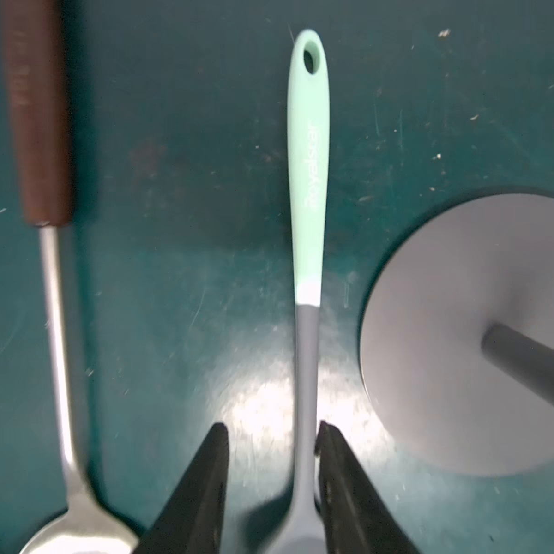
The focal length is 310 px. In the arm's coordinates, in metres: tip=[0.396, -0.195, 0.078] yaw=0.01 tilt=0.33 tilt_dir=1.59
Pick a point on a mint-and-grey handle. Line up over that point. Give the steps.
Mint-and-grey handle: pixel (308, 75)
Where the gripper would land: (274, 352)
Error right in the image ≈ 0.014 m
Error up in the image ≈ 0.122 m
Image right, in the arm's axes = (cos(yaw), sin(yaw)) = (cos(0.01), sin(0.01)) = (1.000, 0.010)
Image up, in the arm's axes = (-sin(yaw), cos(yaw)) = (-0.010, 1.000)
Move = error right × image right + error up × image up = 0.014 × (1.000, 0.010) + 0.122 × (-0.010, 1.000) = (0.013, 0.122) m
Goal = tip + move = (0.396, -0.195) + (0.013, 0.122) = (0.409, -0.073) m
Distance to move = √(0.013² + 0.122²) = 0.123 m
Already lined up (within 0.02 m)? 0.123 ≥ 0.02, so no
